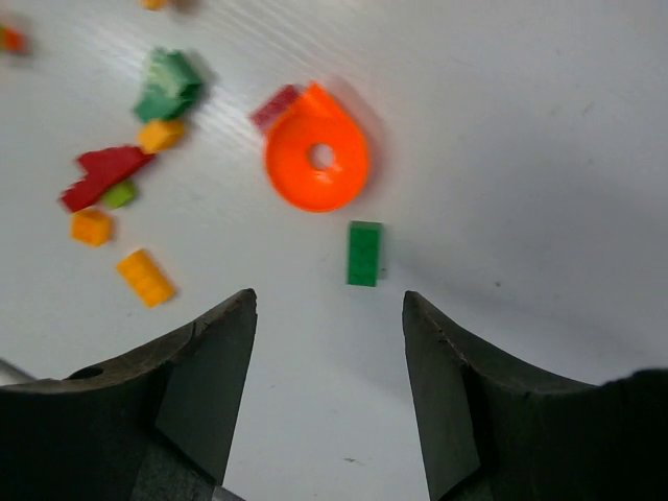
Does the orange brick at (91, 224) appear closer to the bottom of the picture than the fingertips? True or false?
False.
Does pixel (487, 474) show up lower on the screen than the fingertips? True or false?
True.
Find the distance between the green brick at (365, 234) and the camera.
The camera is 0.20 meters from the green brick at (365, 234).
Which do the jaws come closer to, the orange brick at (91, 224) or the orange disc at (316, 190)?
That's the orange disc.
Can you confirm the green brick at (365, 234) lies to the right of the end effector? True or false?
True.
